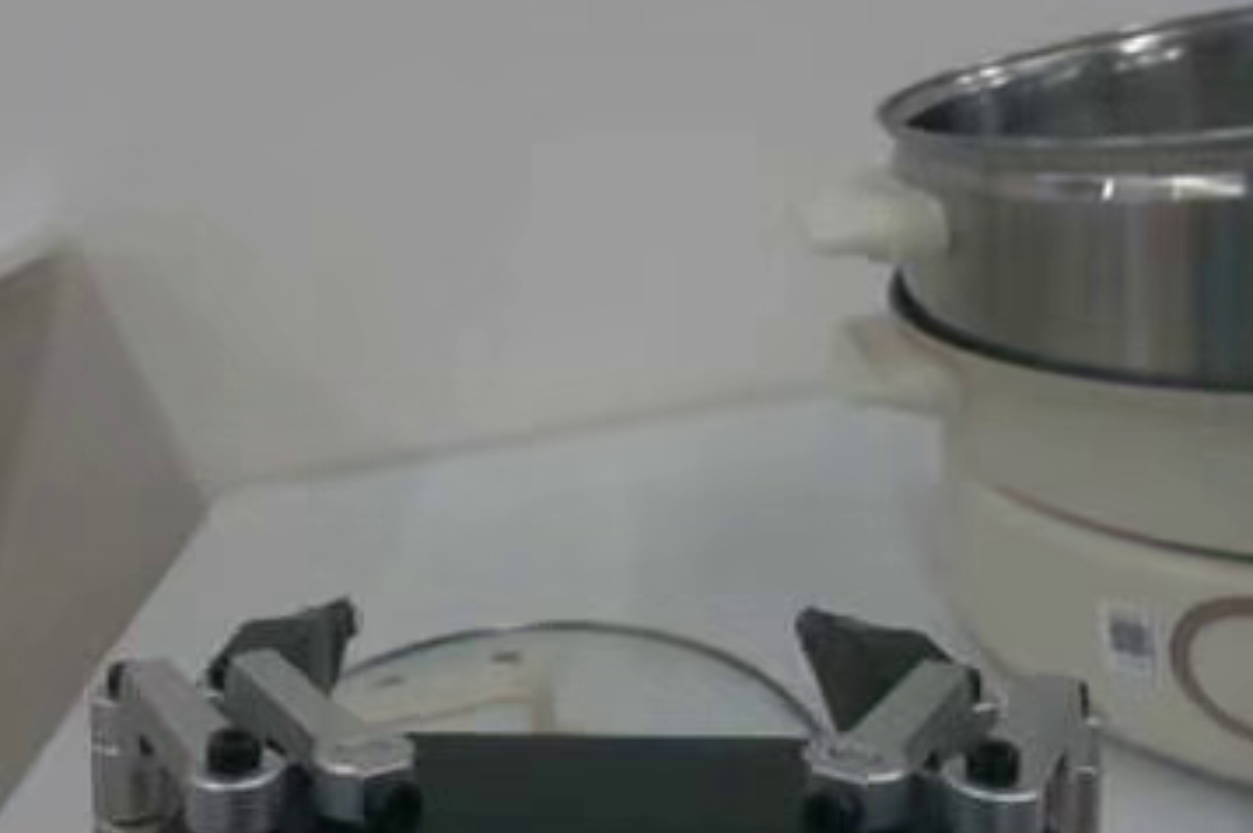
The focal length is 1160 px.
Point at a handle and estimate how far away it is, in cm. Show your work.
Position in the image: (876, 222)
Edge pixels: (799, 218), (943, 218)
Span in the image = 943 − 799 = 144 px
Actual span ≈ 5.1 cm
Depth = focal length × actual span ÷ span in the image = 1160 × 5.1 ÷ 144 = 41.1 cm
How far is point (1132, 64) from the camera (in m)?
0.516
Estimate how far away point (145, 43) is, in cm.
73.0
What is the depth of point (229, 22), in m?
0.723
